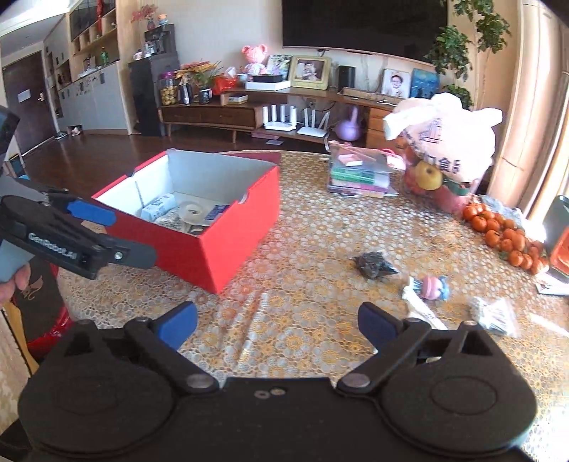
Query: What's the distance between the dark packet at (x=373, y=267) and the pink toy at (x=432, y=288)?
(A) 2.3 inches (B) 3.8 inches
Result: (B)
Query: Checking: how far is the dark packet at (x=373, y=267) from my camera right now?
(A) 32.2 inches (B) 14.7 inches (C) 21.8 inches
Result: (B)
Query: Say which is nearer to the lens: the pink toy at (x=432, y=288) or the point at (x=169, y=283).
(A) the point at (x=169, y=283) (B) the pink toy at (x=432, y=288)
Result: (B)
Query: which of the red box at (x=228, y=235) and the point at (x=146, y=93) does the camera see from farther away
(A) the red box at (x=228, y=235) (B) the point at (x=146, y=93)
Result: (B)
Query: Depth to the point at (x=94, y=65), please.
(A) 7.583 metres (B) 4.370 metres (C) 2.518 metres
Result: (C)
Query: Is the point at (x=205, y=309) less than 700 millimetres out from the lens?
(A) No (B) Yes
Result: (B)
